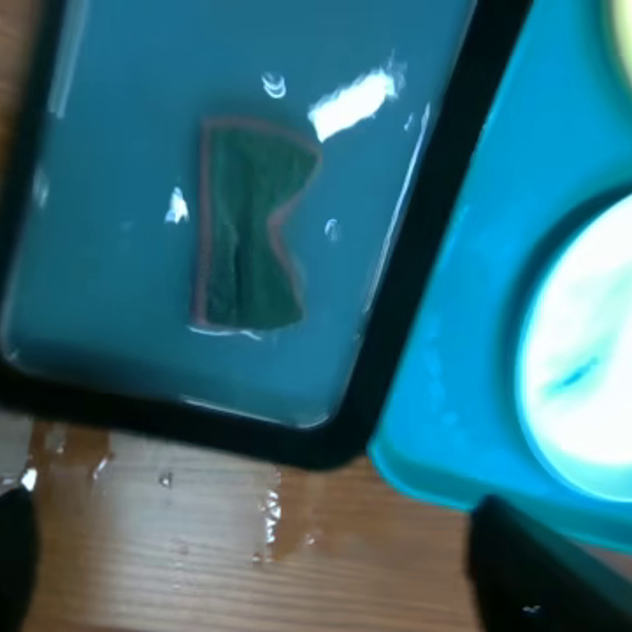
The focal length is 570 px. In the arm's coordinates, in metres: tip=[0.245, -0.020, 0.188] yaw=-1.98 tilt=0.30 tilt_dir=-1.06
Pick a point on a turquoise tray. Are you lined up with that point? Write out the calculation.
Turquoise tray: pixel (574, 146)
Going straight down, the gripper lands at: (180, 305)
Offset right in the image ≈ 0.203 m
Offset up in the image ≈ 0.078 m
Image right, in the arm's axes = (cos(yaw), sin(yaw)) = (cos(-1.98), sin(-1.98)) = (-0.398, -0.917)
Image up, in the arm's axes = (-sin(yaw), cos(yaw)) = (0.917, -0.398)
Move = offset right * image right + offset up * image up = 0.203 * (-0.398, -0.917) + 0.078 * (0.917, -0.398) = (-0.009, -0.217) m
New position = tip + move = (0.245, -0.020) + (-0.009, -0.217) = (0.236, -0.237) m
Length of the move = sqrt((-0.009)^2 + (-0.217)^2) = 0.217 m
Lined up (within 0.02 m)? 0.217 >= 0.02, so no
